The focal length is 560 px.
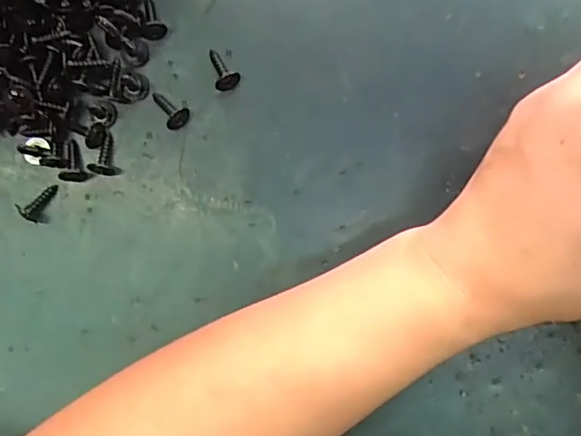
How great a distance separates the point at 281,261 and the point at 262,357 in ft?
0.249

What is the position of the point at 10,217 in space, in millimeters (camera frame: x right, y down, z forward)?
(-142, 0, 284)

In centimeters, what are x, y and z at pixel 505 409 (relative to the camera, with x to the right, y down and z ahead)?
(11.1, 9.9, 29.1)

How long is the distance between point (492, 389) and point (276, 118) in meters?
0.178

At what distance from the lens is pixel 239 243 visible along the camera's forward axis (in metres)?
0.285

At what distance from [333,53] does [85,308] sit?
17.9 centimetres

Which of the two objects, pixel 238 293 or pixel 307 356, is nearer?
pixel 307 356

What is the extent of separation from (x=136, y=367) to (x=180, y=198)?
86 millimetres

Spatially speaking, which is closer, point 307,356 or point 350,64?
point 307,356

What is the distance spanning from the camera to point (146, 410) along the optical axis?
21.9 centimetres

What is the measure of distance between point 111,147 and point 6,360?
12.0 centimetres

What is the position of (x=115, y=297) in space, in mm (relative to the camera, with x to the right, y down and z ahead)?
(-88, 40, 284)

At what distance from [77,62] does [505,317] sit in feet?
0.716

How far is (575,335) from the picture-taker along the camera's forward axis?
293mm

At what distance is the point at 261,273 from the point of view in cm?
28.7

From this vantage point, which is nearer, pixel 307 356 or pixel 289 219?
pixel 307 356

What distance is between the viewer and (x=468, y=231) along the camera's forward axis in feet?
0.720

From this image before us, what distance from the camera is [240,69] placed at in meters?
0.280

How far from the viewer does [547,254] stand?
200mm

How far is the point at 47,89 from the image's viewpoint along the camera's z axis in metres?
0.265

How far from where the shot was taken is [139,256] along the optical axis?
11.16 inches
